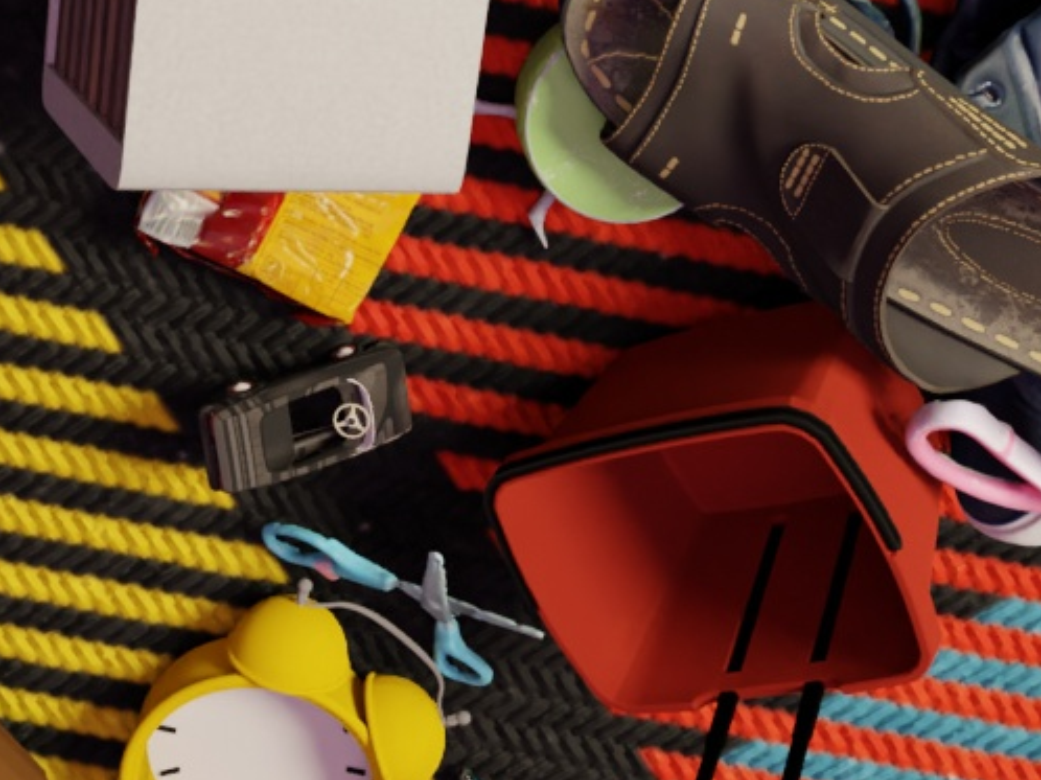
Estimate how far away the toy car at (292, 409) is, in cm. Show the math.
Edge pixels: (202, 453), (406, 381)
Physical size parallel to the image plane ≈ 8.6 cm
Size in the image = sqrt((406 - 202)^2 + (453 - 381)^2) = 216 px
Focal length ≈ 1920 px
Depth = focal length * physical size / size in the image = 1920 * 8.6 / 216 = 76.4 cm
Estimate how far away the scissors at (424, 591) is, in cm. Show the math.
Edge pixels: (271, 522), (493, 679)
Physical size parallel to the image plane ≈ 11.1 cm
Size in the image = sqrt((493 - 271)^2 + (679 - 522)^2) = 272 px
Depth = focal length * physical size / size in the image = 1920 * 11.1 / 272 = 78.4 cm
